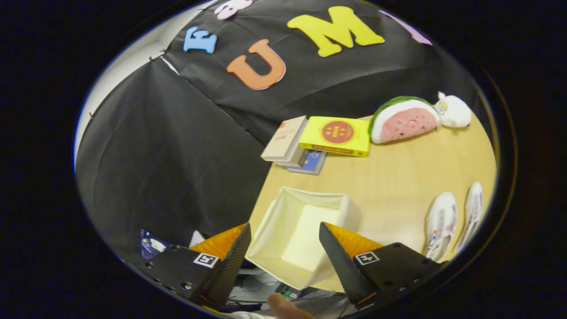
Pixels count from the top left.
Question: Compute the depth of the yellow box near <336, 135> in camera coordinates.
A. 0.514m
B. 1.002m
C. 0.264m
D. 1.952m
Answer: A

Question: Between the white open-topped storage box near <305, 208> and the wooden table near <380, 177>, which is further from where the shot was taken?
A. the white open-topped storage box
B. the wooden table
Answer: A

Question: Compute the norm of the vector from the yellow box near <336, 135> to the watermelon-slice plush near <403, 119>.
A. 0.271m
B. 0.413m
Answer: A

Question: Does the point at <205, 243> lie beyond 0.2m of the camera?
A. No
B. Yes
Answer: A

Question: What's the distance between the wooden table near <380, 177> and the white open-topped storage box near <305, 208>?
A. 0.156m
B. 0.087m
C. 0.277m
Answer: C

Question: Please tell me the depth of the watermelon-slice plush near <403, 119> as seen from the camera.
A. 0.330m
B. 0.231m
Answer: A

